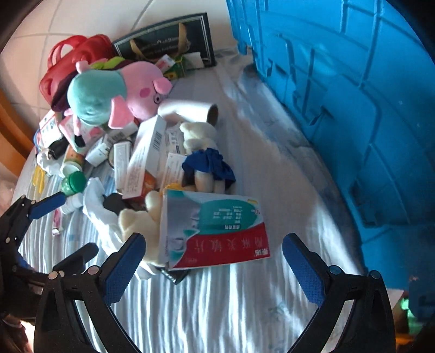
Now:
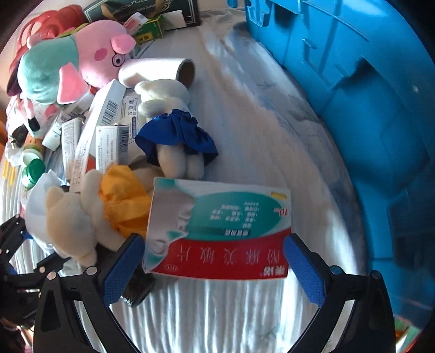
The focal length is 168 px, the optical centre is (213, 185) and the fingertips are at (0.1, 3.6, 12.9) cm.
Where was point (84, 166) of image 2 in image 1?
[141, 180]
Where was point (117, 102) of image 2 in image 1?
[162, 133]
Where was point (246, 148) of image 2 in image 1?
[257, 171]
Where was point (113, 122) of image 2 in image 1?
[160, 148]
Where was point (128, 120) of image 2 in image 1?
[172, 148]
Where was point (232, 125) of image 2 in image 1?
[247, 154]
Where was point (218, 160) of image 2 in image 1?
[236, 184]
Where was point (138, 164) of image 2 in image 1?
[184, 182]
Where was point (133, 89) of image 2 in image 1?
[175, 126]
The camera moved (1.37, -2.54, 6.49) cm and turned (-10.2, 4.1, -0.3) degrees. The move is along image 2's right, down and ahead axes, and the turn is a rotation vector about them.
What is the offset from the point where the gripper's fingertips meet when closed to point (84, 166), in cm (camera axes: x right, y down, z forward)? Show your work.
Match in image 1: (141, 180)
Lens distortion: too large to triangulate
Estimated depth ≈ 12.5 cm
Right of the camera ≈ -12.3 cm
Down from the camera ≈ -1.8 cm
Offset = (right, down, depth) - fingertips = (-12.3, -1.8, 12.5) - (0.1, 3.6, 12.9) = (-12.4, -5.4, -0.4) cm
Between the fingers? no
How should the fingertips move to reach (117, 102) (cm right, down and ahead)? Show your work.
Match in image 1: (162, 133)
Lens distortion: too large to triangulate
Estimated depth ≈ 15.1 cm
Right of the camera ≈ -10.9 cm
Down from the camera ≈ -9.4 cm
Offset = (right, down, depth) - fingertips = (-10.9, -9.4, 15.1) - (0.1, 3.6, 12.9) = (-11.0, -13.0, 2.2) cm
Between the fingers? no
